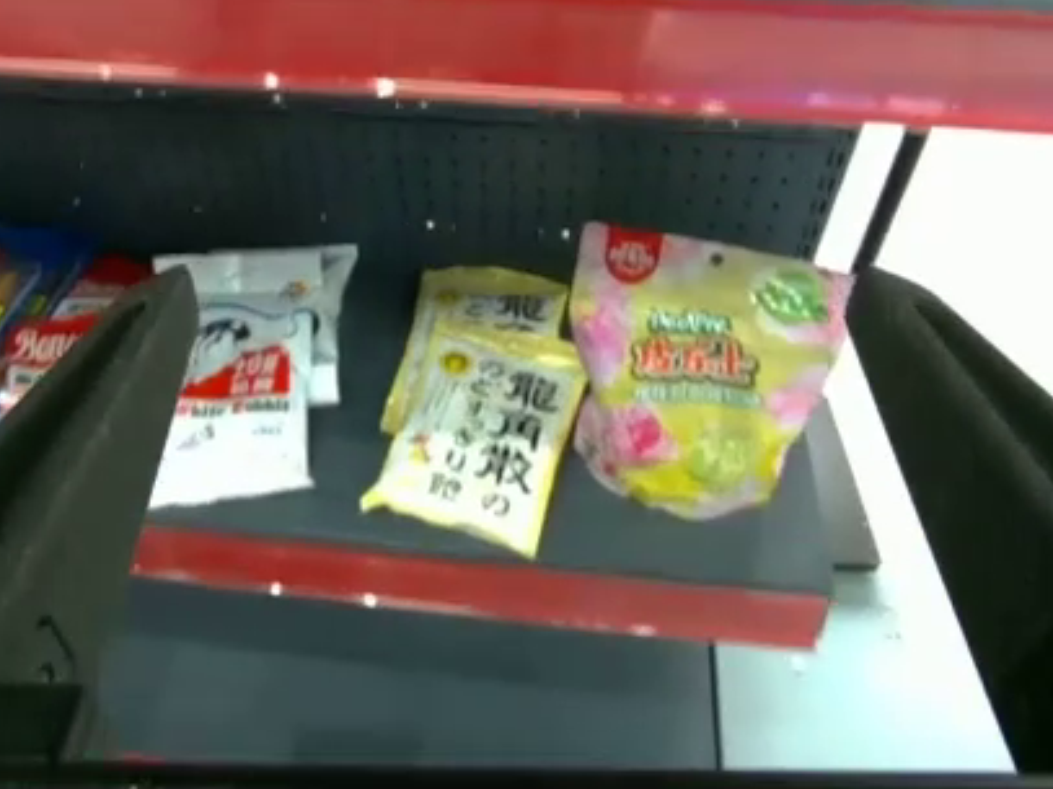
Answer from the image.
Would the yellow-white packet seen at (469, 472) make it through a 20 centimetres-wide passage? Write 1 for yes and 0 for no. 1
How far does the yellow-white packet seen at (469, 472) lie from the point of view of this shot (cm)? Its depth is about 62.7 centimetres.
